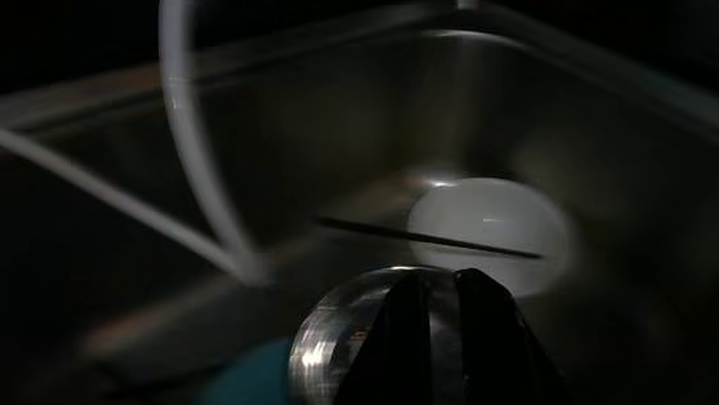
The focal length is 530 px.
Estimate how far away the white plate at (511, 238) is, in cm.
52.1
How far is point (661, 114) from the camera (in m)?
0.427
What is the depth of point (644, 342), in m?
0.447
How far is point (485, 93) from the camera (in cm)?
52.2
